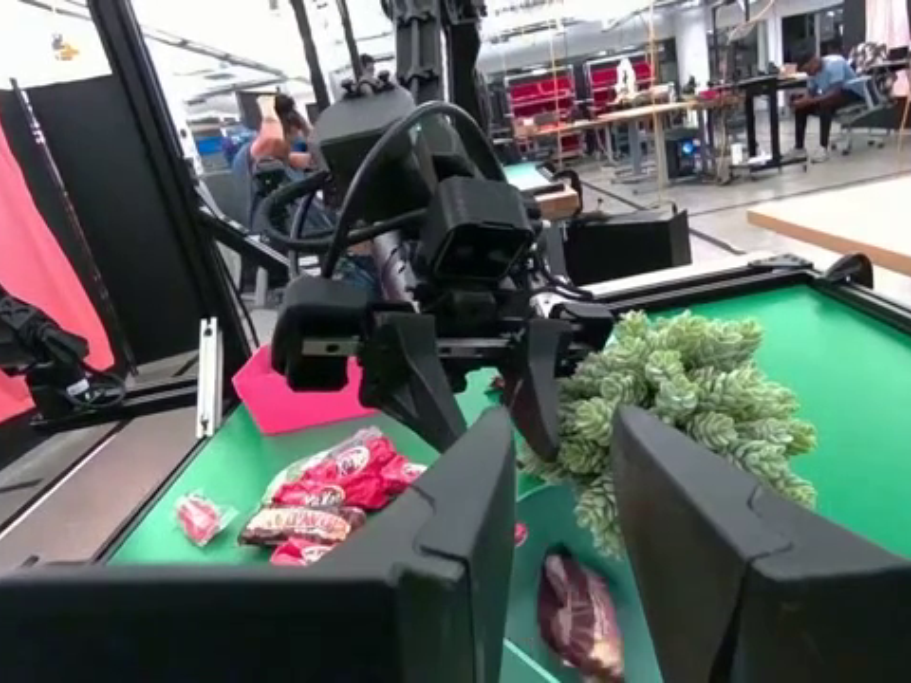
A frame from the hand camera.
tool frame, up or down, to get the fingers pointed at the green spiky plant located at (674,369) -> Down.
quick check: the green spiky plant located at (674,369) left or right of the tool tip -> Right.
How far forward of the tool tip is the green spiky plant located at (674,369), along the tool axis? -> Approx. 18.4 cm.
